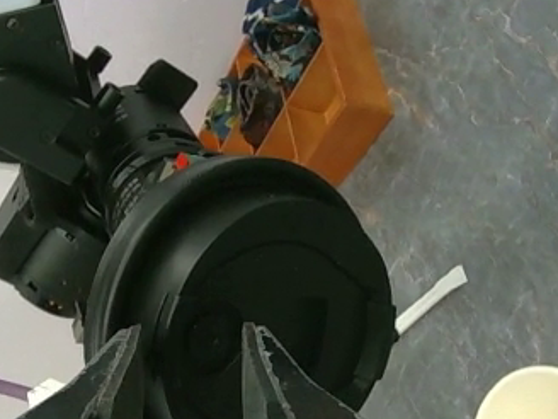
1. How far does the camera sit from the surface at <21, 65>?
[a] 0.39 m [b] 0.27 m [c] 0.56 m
[b]
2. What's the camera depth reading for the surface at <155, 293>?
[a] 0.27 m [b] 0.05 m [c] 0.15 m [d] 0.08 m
[c]
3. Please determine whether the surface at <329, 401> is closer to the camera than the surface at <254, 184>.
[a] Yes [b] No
[a]
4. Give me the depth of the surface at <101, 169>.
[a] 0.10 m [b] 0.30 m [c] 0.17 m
[b]
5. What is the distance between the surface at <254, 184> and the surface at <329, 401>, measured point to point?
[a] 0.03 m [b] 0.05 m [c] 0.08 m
[c]
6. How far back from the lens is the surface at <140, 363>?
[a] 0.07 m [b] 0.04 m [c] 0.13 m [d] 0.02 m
[c]
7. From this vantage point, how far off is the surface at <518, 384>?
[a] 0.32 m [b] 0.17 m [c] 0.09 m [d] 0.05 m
[a]
